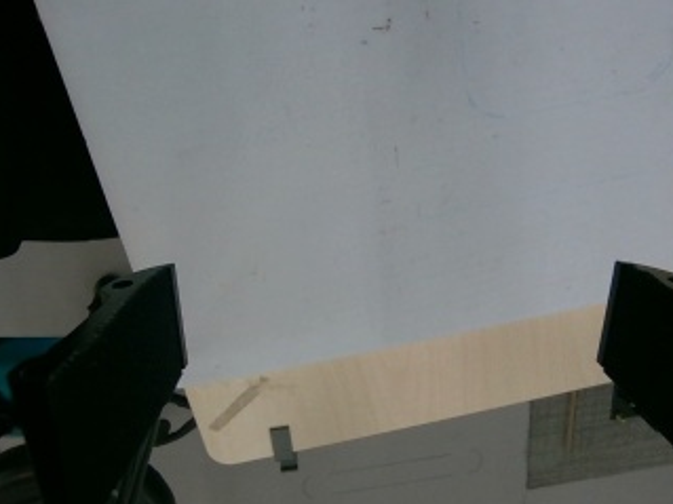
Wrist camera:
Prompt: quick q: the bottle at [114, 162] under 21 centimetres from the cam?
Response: This image doesn't seem to have a bottle in it.

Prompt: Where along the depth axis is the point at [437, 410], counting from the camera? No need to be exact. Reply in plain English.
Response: From where the picture was taken, the point at [437, 410] is about 51 centimetres away.

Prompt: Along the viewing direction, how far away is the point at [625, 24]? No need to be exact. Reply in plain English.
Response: The distance between the lens and the point at [625, 24] is 36 centimetres.

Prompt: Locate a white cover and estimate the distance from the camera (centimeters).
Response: [401, 180], 39 centimetres

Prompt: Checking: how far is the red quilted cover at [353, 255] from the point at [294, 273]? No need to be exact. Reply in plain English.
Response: This image doesn't seem to have a red quilted cover in it.

